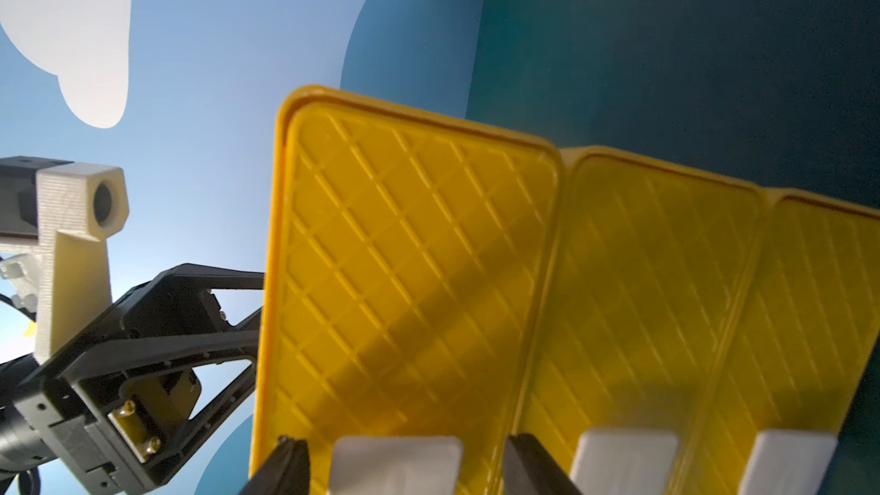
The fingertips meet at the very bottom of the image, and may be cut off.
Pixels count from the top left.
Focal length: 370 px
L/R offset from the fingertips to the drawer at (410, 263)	0.1 cm left
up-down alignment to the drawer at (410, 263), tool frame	4.7 cm up
